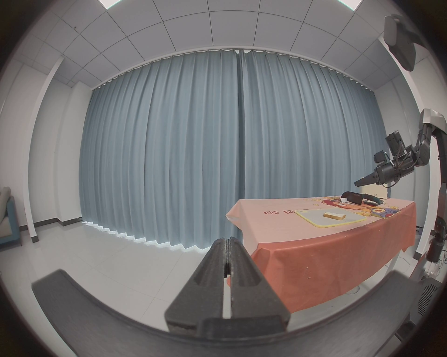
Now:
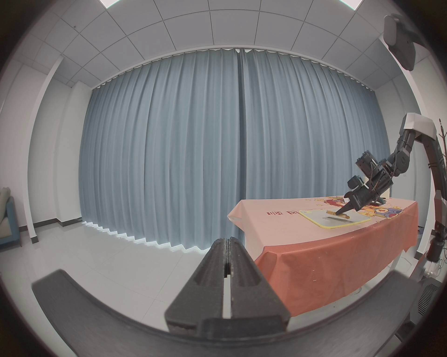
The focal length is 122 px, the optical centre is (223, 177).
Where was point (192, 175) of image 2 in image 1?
[192, 175]
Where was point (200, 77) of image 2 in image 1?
[199, 78]
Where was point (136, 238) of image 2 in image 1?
[136, 237]
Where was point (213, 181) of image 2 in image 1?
[213, 181]
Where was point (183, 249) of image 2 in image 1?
[183, 248]
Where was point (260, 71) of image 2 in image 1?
[259, 72]
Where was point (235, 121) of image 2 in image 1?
[234, 122]
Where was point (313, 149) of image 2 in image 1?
[312, 150]
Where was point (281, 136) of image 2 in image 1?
[279, 136]
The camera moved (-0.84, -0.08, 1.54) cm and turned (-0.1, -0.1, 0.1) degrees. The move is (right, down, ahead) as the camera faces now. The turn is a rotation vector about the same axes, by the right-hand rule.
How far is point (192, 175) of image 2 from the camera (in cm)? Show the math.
Match in image 1: (192, 175)
Lens distortion: small
Corrected for the turn = (192, 175) rotated by (0.1, 0.1, -0.1) degrees = (192, 175)
Parallax in x = 192 - 192 = 0 px, too small to triangulate
Depth by eye ≈ 136.8 cm
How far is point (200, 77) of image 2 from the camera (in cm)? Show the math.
Match in image 1: (199, 78)
Lens distortion: too large to triangulate
Depth by eye ≈ 131.8 cm
